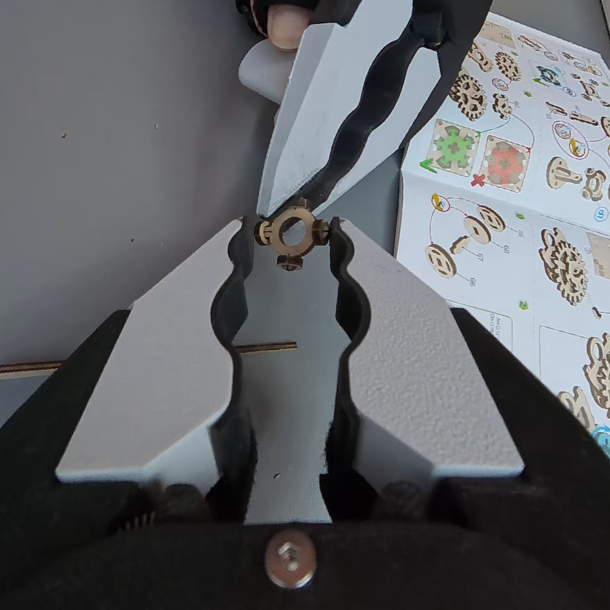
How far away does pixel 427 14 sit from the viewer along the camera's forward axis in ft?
0.536

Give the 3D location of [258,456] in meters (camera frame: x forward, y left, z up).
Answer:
(0.160, 0.017, -0.052)

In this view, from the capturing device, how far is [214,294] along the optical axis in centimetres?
9.8

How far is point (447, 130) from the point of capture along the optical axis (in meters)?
0.211

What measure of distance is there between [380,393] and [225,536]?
0.034m

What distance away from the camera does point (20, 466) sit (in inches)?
2.61

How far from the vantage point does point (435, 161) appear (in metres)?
0.213

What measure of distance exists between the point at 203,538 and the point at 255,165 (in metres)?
0.167

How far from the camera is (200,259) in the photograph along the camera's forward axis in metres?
0.110

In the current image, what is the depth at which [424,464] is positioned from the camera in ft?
0.221

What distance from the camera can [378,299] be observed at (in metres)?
0.098

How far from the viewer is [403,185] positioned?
0.674 ft

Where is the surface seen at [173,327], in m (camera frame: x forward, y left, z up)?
(0.090, 0.027, -0.004)

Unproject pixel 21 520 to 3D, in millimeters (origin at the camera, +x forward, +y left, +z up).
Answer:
(61, 38, -28)
